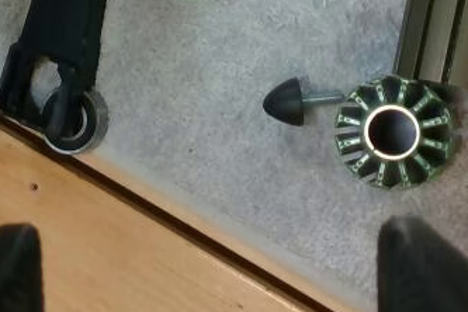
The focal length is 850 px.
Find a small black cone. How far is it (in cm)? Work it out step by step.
Pixel: (283, 101)
Opposite edges: (281, 84), (284, 122)
Size in pixels = √((284 - 281)² + (122 - 84)²) = 38 px
Actual size ≈ 1.5 cm
Depth = focal length × actual size / size in pixels = 850 × 1.5 / 38 = 33.6 cm
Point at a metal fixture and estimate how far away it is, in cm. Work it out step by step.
Pixel: (395, 137)
Opposite edges: (335, 132), (453, 132)
Size in pixels = 453 - 335 = 118 px
Actual size ≈ 4.0 cm
Depth = focal length × actual size / size in pixels = 850 × 4.0 / 118 = 28.8 cm
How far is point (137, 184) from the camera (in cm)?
37.9
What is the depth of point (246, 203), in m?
0.357
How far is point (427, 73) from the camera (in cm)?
30.1
